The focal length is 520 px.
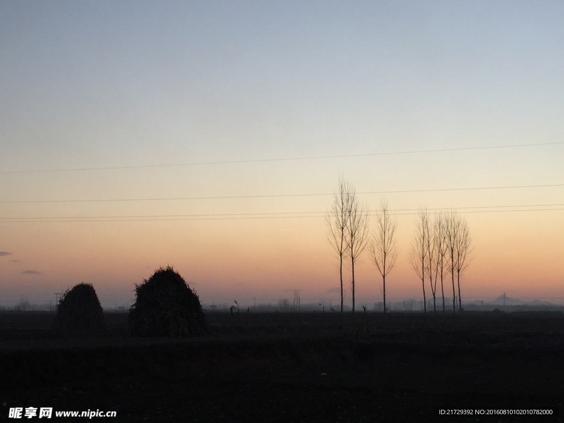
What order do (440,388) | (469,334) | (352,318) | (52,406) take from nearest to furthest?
(52,406) < (440,388) < (469,334) < (352,318)

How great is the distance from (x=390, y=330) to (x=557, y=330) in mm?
20698

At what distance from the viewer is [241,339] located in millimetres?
29922

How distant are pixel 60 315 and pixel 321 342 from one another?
21.3m

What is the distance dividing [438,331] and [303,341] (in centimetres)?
1335

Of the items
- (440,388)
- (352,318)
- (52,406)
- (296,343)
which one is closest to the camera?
(52,406)

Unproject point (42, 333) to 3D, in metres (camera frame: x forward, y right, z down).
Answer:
(34.59, -16.07, 8.19)

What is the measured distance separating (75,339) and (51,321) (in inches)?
1319

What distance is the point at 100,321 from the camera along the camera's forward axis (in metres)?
41.0

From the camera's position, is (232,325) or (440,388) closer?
(440,388)

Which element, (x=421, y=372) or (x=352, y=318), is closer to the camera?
(x=421, y=372)

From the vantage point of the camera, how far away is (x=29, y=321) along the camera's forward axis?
59.3 metres

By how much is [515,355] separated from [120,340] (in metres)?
22.1

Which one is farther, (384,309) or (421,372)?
(384,309)

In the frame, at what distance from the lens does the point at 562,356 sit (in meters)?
28.0

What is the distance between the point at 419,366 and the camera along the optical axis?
28.6 metres

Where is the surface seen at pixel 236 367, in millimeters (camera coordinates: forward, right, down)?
(26484, -2335, 7997)

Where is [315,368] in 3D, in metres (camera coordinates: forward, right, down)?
(27.30, 1.79, 8.33)

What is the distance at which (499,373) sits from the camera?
25.6m

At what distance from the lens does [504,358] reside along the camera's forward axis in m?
29.0

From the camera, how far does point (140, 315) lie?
3303cm

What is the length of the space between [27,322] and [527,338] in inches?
1939

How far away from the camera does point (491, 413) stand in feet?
55.9
